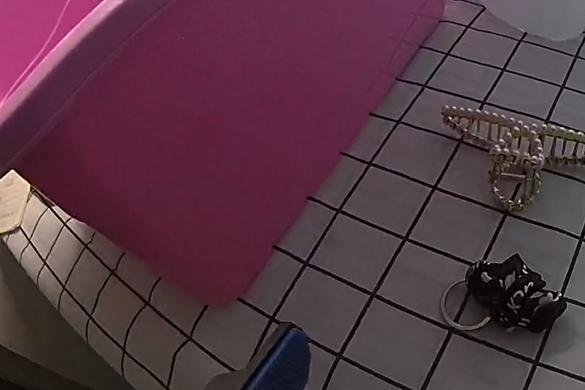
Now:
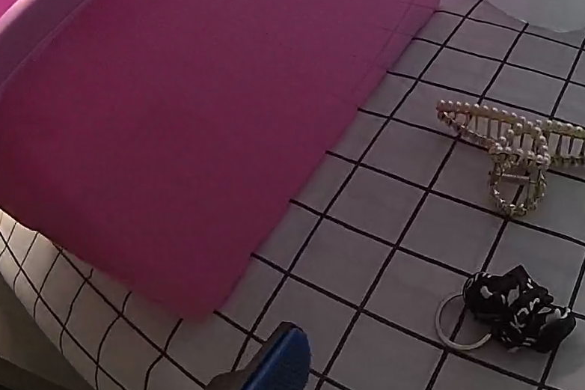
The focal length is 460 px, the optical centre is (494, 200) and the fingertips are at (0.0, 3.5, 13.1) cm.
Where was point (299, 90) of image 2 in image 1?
[318, 98]
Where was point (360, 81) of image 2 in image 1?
[371, 88]
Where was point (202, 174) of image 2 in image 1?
[232, 174]
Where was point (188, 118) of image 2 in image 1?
[222, 125]
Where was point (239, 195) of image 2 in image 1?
[264, 193]
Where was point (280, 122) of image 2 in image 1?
[300, 127]
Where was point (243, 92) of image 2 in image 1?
[269, 101]
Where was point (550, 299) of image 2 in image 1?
[543, 284]
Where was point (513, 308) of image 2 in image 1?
[510, 291]
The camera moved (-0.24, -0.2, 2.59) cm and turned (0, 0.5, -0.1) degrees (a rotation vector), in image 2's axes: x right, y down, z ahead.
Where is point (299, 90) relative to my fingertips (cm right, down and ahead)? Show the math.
Same point in image 1: (318, 98)
Lens distortion: too large to triangulate
Depth by eye ≈ 21.1 cm
Right of the camera ≈ -9.8 cm
Down from the camera ≈ -5.5 cm
From the fingertips = (right, down, depth) - fingertips = (-9.8, -5.5, 21.1) - (0.0, 3.5, 13.1) = (-9.8, -9.0, 8.0) cm
Between the fingers? no
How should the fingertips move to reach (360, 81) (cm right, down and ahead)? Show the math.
Same point in image 1: (371, 88)
Lens distortion: small
With the camera's turn undone = (371, 88) rotated by (0, -0.5, 0.1) degrees = (367, 88)
Shift in x = 367 - 360 = 7 px, too small to triangulate
Depth by eye ≈ 27.1 cm
Right of the camera ≈ -8.4 cm
Down from the camera ≈ -7.4 cm
From the fingertips = (right, down, depth) - fingertips = (-8.4, -7.4, 27.1) - (0.0, 3.5, 13.1) = (-8.4, -10.9, 14.0) cm
Between the fingers? no
